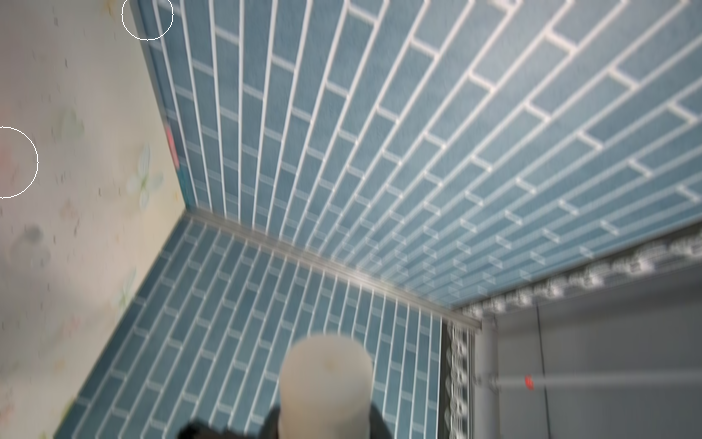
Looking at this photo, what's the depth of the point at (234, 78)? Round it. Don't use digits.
Forty-five centimetres.
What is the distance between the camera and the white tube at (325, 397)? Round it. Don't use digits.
Six centimetres.
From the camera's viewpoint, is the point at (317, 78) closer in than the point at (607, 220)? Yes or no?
Yes.
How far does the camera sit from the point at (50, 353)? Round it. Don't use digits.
Thirty-six centimetres.
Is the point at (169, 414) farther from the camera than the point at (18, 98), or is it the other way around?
The point at (169, 414).
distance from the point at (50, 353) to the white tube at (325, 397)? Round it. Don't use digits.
Fifty-six centimetres.
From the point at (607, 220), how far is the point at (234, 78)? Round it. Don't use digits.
Sixty-four centimetres.
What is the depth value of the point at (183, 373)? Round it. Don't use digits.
Fifty-eight centimetres.
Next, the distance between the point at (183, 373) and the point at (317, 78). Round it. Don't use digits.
Sixty-three centimetres.
